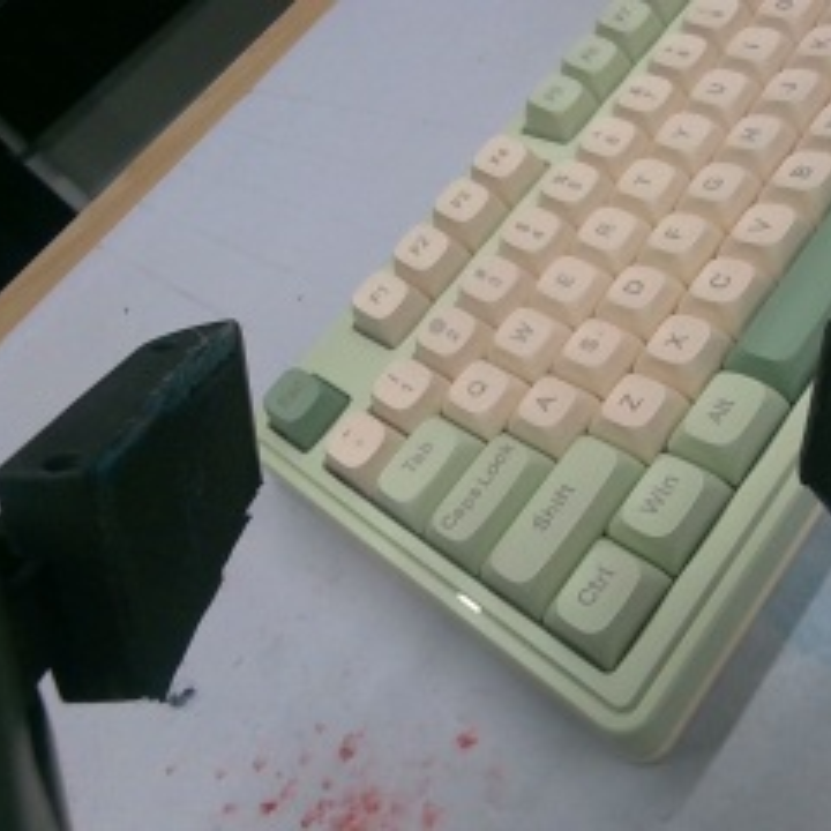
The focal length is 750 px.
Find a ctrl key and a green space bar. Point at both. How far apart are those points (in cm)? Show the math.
Ctrl key: at (600, 611), depth ~ 14.8 cm
Green space bar: at (818, 292), depth ~ 16.8 cm
Difference across the image ~ 8.4 cm
Depth difference = 16.8 - 14.8 = 2.0 cm
Straight-line distance = sqrt(difference across the image**2 + depth difference**2) = sqrt(8.4**2 + 2.0**2) = 8.6 cm
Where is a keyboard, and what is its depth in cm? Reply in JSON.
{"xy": [753, 171], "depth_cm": 19.7}
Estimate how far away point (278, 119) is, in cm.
38.7
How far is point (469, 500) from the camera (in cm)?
17.3
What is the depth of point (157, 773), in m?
0.203
